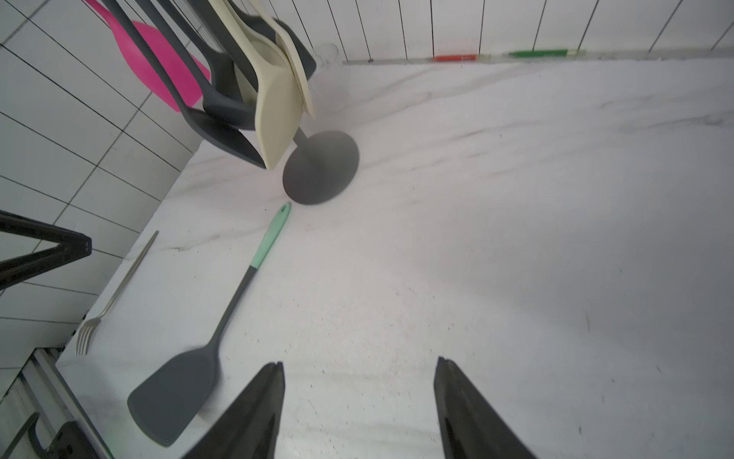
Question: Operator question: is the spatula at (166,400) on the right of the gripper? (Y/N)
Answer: N.

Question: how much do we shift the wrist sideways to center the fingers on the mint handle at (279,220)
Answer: 129 mm left.

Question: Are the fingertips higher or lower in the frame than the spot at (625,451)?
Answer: Higher.

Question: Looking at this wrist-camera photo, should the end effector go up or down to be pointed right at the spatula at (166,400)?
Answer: Down.

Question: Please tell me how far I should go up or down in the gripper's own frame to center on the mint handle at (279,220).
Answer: 86 mm down.

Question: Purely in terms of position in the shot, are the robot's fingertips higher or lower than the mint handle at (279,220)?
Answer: Lower.

